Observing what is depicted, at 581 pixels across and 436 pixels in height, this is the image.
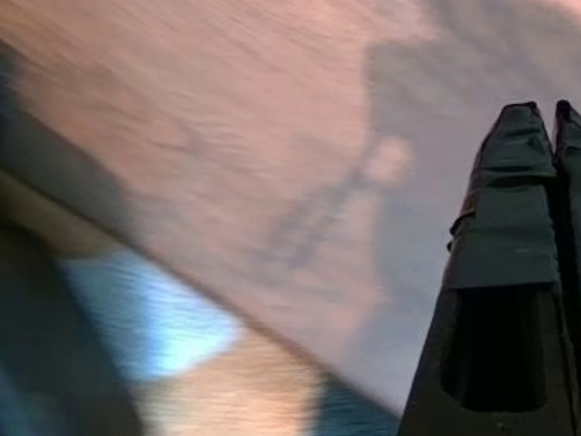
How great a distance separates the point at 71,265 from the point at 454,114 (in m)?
0.286

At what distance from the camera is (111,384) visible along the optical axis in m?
0.568

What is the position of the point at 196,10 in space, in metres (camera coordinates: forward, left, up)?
(0.564, 0.056, 0.129)

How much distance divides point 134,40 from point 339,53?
0.131m

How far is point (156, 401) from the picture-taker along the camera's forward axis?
26.47 inches

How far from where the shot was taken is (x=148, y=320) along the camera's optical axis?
650 mm

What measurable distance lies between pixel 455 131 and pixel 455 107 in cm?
1.6

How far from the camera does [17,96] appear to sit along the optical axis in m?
0.617

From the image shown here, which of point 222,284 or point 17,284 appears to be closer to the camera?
point 17,284

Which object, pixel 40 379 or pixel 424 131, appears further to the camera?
pixel 424 131

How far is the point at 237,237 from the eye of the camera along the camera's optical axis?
2.016ft

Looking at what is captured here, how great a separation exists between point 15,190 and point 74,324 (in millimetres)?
142

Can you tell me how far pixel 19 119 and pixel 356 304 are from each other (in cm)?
25.2

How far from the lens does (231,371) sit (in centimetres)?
64.9

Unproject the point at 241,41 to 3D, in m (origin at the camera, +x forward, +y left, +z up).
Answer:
(0.564, 0.029, 0.110)

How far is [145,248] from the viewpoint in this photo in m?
0.634

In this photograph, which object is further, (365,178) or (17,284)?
(365,178)

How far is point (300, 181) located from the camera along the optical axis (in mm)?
588

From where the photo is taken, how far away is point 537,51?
1.698 feet

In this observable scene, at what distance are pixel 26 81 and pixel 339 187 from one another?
0.213 meters

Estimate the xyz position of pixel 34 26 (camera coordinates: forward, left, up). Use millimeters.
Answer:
(595, 158, 122)
